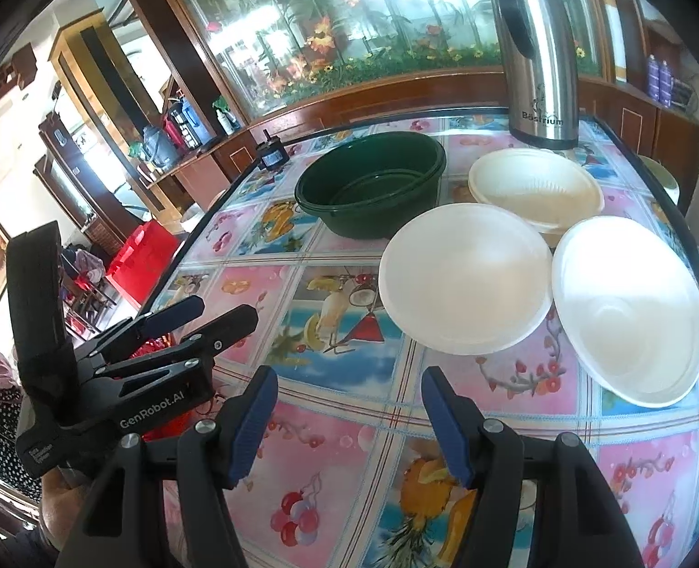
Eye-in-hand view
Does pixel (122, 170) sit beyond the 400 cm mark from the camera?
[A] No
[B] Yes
[A] No

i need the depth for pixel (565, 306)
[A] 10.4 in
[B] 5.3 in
[B] 5.3 in

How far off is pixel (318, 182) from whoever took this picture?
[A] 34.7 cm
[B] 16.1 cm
[A] 34.7 cm

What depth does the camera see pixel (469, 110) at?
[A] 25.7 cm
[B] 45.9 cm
[B] 45.9 cm

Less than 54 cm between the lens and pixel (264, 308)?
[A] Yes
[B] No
[A] Yes

